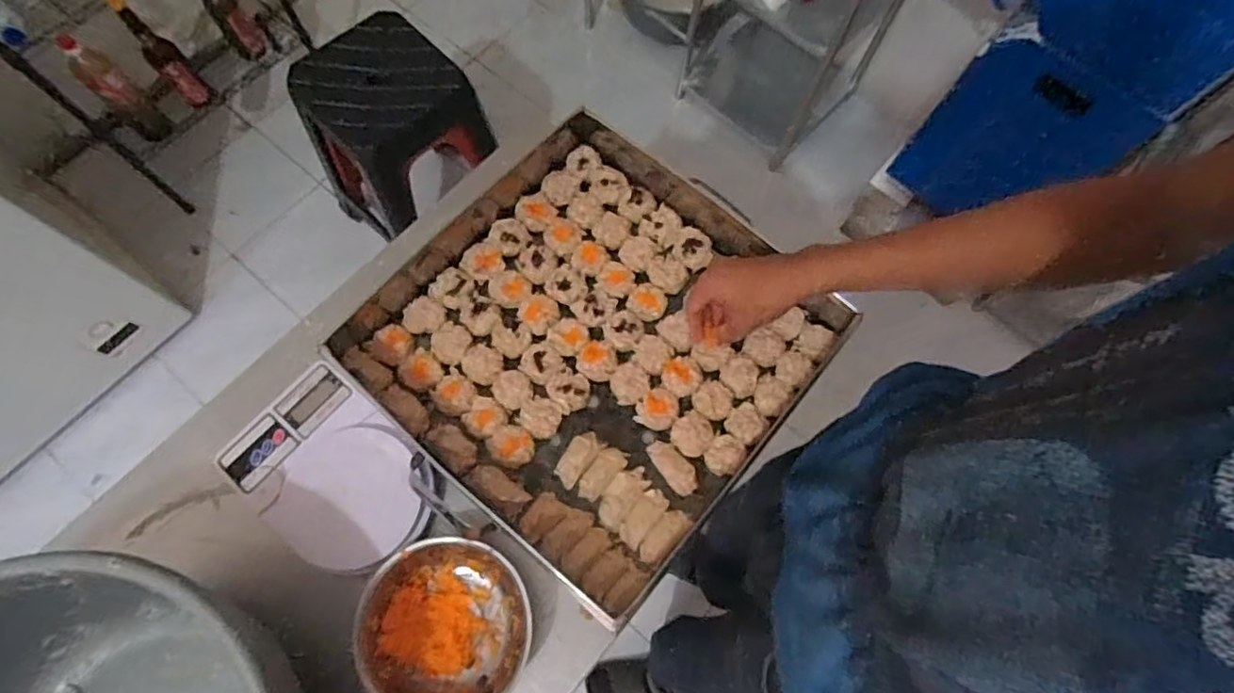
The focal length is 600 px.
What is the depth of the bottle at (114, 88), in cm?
136.2
